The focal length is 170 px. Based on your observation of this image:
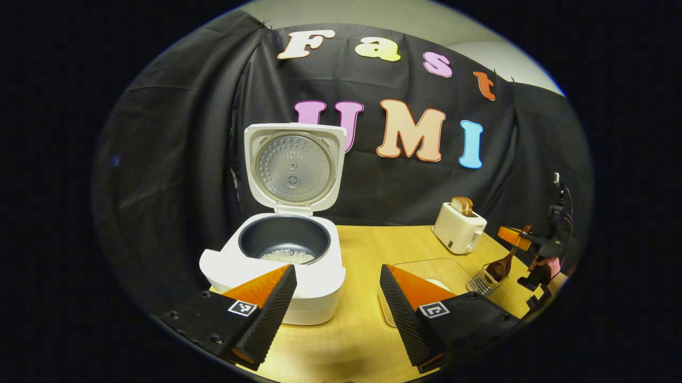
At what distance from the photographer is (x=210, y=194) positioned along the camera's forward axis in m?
0.567

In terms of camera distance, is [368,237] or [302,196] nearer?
[302,196]

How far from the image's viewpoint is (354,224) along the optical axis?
0.893 metres

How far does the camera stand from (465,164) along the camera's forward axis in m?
0.743

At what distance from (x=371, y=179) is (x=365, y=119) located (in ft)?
1.067

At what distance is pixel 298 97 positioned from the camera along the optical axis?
669 millimetres

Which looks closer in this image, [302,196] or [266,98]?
[302,196]

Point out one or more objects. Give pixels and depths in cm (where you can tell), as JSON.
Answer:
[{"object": "light wooden table", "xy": [367, 250], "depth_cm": 56.9}, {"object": "white rice cooker", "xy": [277, 266]}, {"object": "wire chopstick holder", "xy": [481, 284]}]

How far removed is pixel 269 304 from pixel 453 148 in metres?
0.988

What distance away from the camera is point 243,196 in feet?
2.345

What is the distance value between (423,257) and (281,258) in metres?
0.482

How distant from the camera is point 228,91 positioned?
1.608ft

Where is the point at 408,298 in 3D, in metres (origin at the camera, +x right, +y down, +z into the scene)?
(0.044, 0.075, 0.082)

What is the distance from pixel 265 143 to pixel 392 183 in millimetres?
641

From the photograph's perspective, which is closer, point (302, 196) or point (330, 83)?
point (302, 196)

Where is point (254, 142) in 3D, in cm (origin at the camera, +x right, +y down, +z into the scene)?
(-19.6, -13.6, 33.8)

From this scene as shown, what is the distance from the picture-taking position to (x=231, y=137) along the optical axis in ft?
2.002

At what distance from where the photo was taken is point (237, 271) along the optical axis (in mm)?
180
